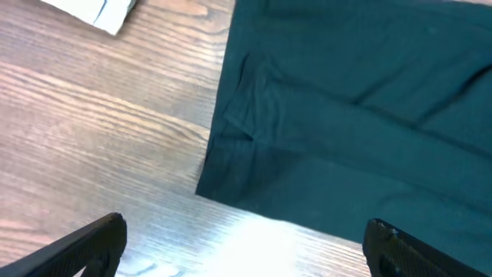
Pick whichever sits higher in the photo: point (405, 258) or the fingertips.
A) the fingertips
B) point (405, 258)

A

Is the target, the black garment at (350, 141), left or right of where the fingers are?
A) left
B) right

B

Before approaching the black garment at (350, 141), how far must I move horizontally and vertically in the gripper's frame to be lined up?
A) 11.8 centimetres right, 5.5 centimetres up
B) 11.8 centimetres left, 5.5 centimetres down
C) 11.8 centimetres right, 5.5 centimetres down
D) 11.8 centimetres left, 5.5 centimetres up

C

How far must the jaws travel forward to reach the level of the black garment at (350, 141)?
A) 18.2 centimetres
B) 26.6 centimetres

A

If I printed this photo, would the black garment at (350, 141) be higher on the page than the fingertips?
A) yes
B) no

A

